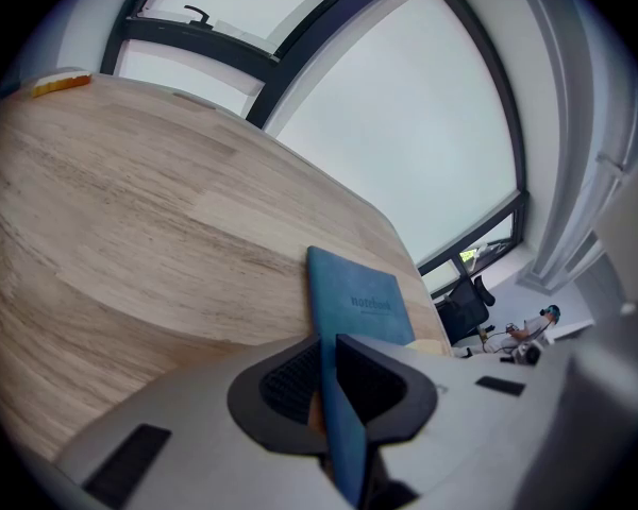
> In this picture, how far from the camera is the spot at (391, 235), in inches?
17.9 inches
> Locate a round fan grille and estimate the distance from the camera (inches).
no round fan grille visible
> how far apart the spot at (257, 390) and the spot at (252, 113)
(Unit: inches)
29.9 inches
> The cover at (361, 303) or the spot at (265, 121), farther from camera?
the spot at (265, 121)
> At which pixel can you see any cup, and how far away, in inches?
no cup visible
